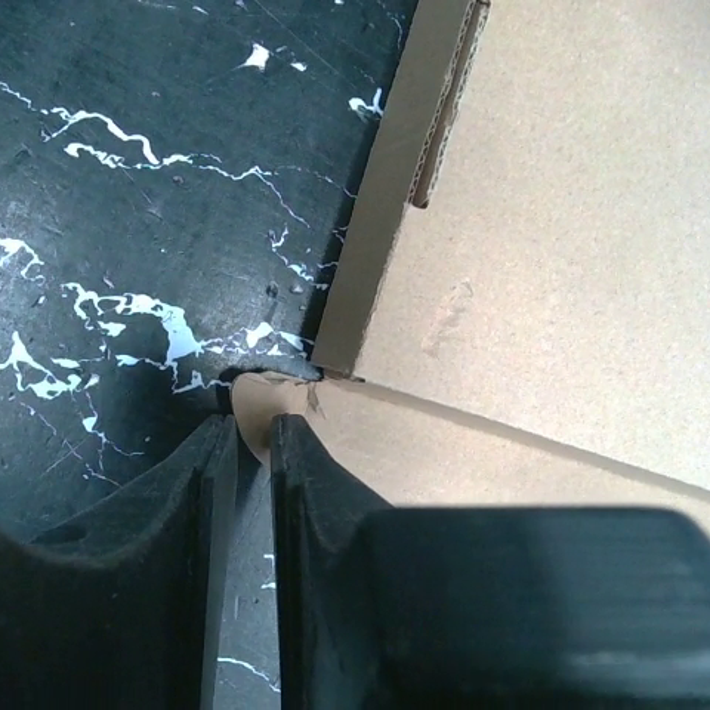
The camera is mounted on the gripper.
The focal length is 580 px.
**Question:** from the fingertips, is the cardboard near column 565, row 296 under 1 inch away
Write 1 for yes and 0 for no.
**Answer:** 0

